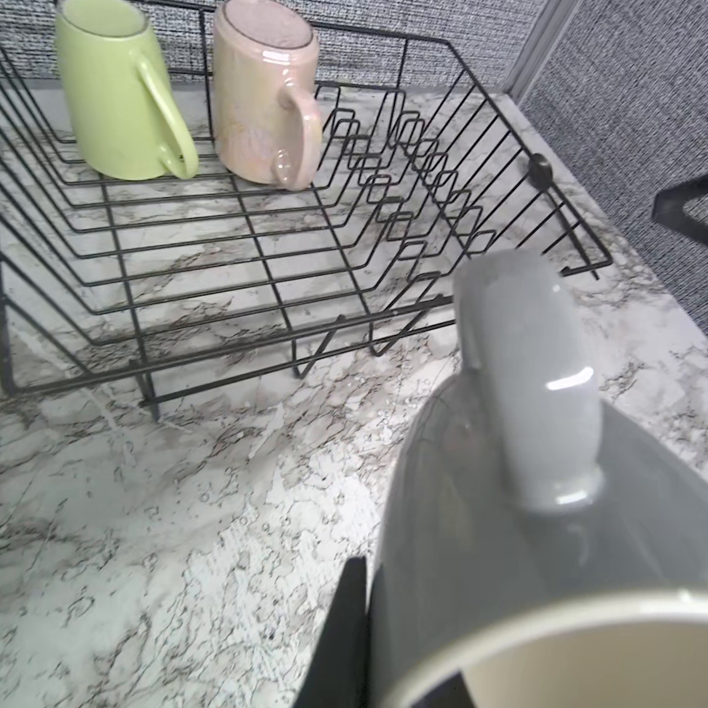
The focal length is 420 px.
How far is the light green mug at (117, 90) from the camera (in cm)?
31.9
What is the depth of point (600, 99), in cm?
68.1
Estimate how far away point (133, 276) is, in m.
0.34
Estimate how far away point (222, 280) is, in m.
0.37
